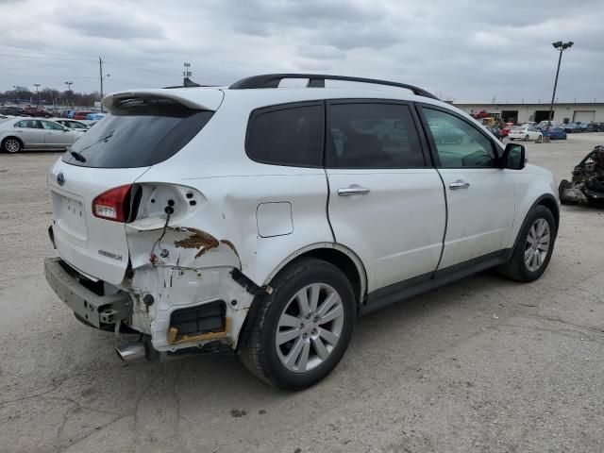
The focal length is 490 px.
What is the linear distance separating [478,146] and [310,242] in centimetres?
224

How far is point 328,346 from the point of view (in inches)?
126

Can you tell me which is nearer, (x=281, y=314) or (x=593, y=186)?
(x=281, y=314)

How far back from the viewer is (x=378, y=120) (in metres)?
3.53

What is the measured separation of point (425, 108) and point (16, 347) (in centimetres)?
356

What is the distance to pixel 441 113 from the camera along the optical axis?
4.01 m

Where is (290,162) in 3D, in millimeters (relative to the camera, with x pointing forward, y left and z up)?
(2930, 70, 377)

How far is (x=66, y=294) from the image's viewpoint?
2.90 metres

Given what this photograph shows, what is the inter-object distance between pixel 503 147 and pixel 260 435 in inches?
133

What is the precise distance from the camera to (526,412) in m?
2.87

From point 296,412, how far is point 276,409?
13 centimetres

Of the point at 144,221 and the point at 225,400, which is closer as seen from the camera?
the point at 144,221

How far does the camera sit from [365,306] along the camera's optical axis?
3.46m

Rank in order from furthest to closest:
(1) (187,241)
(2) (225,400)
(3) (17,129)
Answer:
(3) (17,129), (2) (225,400), (1) (187,241)

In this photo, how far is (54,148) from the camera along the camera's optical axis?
19672 mm

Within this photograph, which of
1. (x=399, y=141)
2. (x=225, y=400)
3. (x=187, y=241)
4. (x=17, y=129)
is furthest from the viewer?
(x=17, y=129)

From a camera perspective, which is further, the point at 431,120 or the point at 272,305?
the point at 431,120

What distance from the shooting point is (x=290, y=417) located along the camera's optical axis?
9.33 ft

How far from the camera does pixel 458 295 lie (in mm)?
4734

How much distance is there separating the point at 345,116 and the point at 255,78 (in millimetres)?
656

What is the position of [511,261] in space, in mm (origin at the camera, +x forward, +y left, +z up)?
(4883, -2064, -349)

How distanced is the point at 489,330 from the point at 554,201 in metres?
1.95

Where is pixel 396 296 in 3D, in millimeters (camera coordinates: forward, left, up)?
(3656, -701, -520)
